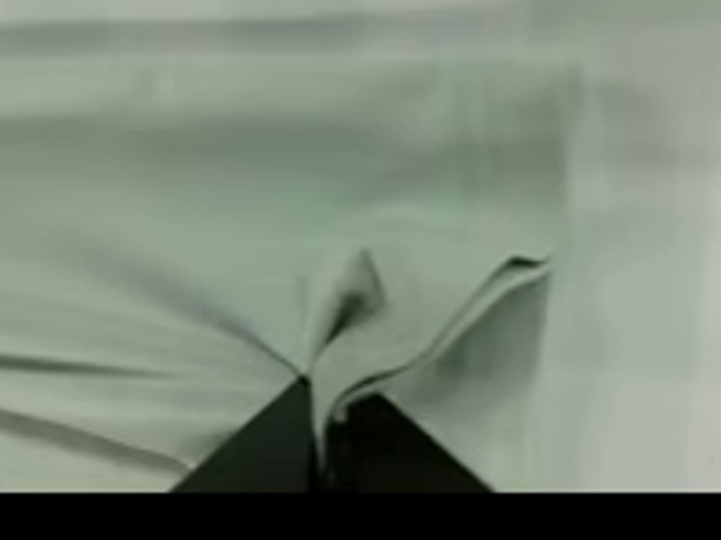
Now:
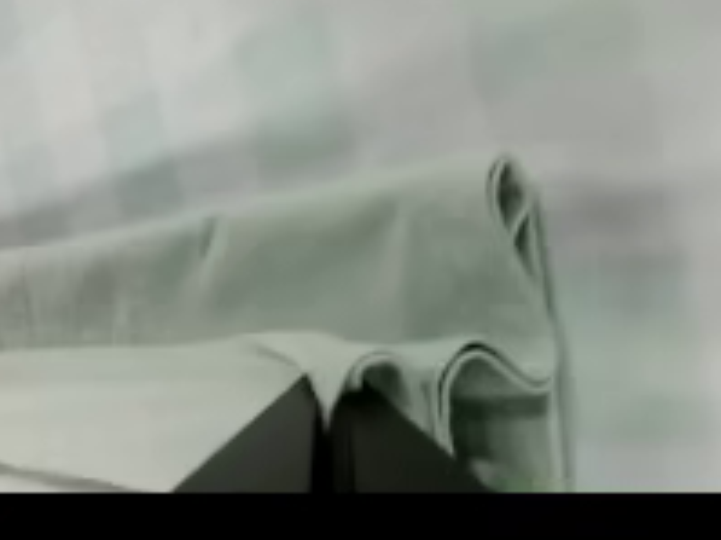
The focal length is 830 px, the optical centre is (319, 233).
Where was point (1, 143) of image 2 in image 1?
out of view
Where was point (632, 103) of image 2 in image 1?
[661, 62]
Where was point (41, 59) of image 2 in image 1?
out of view
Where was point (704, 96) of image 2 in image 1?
out of view
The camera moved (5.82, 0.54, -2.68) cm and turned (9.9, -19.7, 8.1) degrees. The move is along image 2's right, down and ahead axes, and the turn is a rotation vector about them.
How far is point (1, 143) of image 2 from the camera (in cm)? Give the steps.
Match in image 1: out of view, so can't triangulate
Depth by eye ≈ 36.0 cm
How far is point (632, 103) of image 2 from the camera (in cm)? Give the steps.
Match in image 1: (661, 62)
Lens distortion: small
With the camera's turn undone = (661, 62) rotated by (-9.9, 19.7, -8.1) degrees = (1024, 108)
Shift in x = 1024 - 632 = 392 px
Pixels from centre = 1024 - 319 = 705 px
Depth = (focal length * move right - pixels from centre * move ahead) / shift = (830 * 5.82 - 705 * (-2.68)) / 392 = (4830.6 - (-1889.4)) / 392 = 6720 / 392 = 17.1 cm
